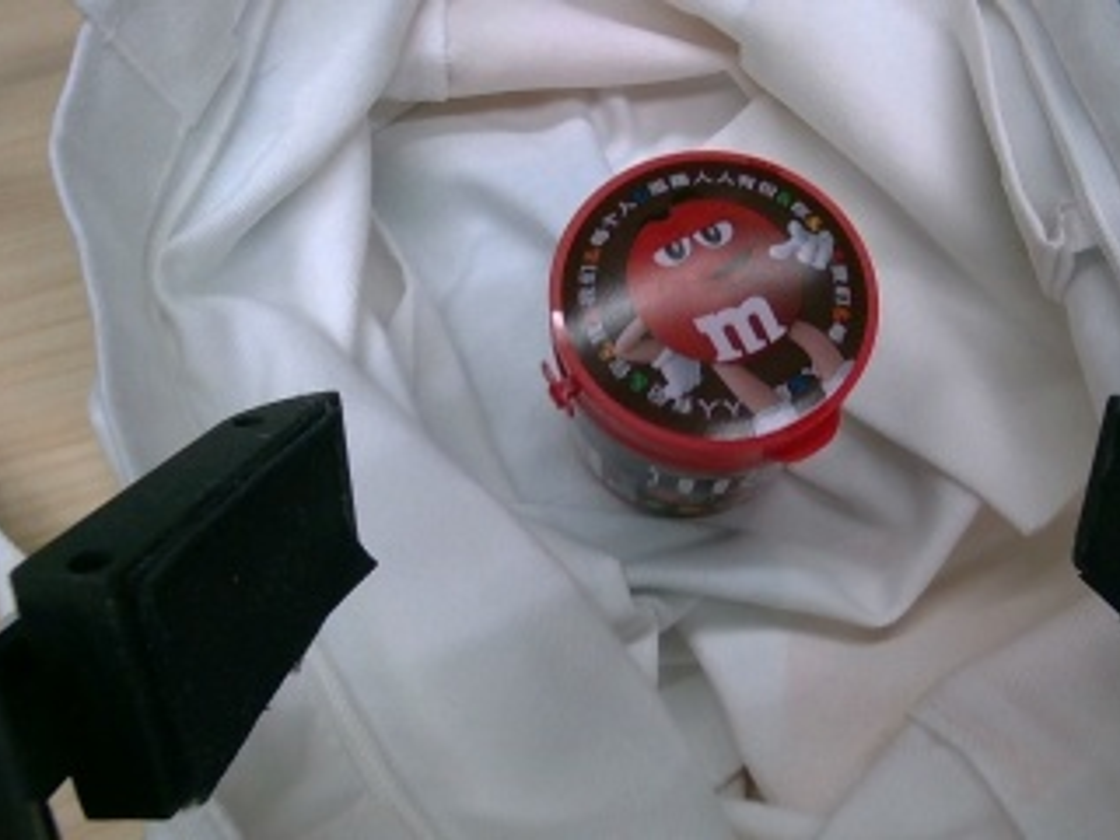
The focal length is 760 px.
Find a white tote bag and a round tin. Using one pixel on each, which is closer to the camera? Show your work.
White tote bag: pixel (834, 663), depth ≈ 17.6 cm
Round tin: pixel (708, 285), depth ≈ 14.3 cm
Depths: 14.3 < 17.6
Answer: round tin
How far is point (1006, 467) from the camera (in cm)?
18.0
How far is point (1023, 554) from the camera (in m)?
0.20
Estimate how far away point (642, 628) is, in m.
0.15
